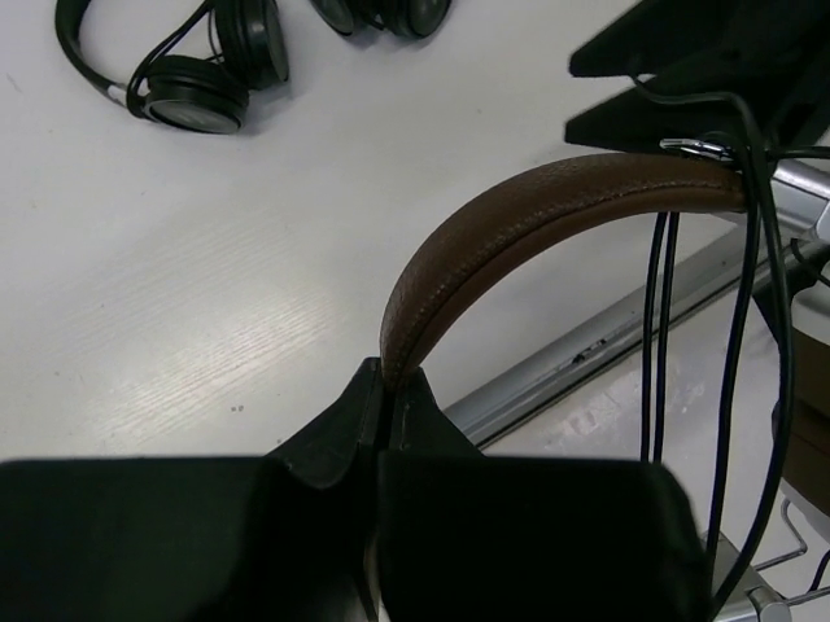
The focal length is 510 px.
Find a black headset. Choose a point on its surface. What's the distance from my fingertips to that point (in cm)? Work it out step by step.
Where the fingertips would meet: at (394, 372), depth: about 14.9 cm
Black headset: at (410, 18), depth: about 37.4 cm
Forward = object depth - fingertip depth = 37.4 - 14.9 = 22.5 cm
Right of the fingertips: about 0.3 cm
Down from the fingertips: about -23.6 cm
Total distance = sqrt(forward^2 + right^2 + down^2) = sqrt(22.5^2 + 0.3^2 + (-23.6)^2) = 32.6 cm
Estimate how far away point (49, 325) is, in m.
0.371
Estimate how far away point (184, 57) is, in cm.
33.4
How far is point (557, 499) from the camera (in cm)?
3.2
